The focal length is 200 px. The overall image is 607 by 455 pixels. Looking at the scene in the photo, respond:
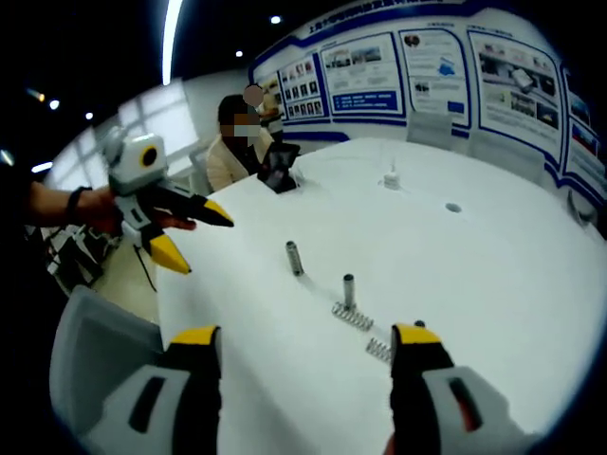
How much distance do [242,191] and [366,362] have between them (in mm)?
604

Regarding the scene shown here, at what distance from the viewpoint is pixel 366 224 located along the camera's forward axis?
14.31 inches

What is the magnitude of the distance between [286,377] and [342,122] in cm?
286.9

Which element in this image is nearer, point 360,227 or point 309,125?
point 360,227

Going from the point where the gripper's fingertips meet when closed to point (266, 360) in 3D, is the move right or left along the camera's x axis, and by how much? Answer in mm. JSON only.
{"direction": "left", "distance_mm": 49}

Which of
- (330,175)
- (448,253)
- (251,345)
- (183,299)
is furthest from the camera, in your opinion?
(330,175)

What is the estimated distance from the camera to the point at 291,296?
262 mm

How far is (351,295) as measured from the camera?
0.685 ft

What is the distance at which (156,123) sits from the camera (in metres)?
2.761

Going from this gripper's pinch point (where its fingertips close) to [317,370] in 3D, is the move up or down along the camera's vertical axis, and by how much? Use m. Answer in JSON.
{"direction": "down", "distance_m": 0.080}

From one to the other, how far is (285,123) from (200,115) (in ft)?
6.363

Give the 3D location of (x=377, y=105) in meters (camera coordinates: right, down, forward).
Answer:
(0.826, -1.514, 1.871)

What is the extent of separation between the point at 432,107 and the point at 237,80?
4.235 m

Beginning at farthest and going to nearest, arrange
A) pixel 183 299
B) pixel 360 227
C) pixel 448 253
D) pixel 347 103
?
1. pixel 347 103
2. pixel 360 227
3. pixel 183 299
4. pixel 448 253

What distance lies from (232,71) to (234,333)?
521.7 cm

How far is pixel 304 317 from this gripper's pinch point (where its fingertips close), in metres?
0.114

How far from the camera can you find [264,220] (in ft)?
1.449

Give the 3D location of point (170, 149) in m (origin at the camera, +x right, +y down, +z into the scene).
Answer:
(-2.871, -1.808, 3.200)

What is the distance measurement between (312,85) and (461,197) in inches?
115.91

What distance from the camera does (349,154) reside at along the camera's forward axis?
0.767 m

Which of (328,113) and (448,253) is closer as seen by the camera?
(448,253)

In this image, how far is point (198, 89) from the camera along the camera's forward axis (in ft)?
9.869

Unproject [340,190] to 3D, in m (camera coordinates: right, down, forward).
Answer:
(0.087, -0.116, 0.500)

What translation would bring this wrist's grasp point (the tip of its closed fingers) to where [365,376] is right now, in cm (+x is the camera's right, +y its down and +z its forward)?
(5.6, 8.1, 3.2)

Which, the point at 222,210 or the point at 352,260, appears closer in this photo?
the point at 222,210

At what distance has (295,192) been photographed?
53.3cm

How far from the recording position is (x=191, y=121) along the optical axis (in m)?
3.250
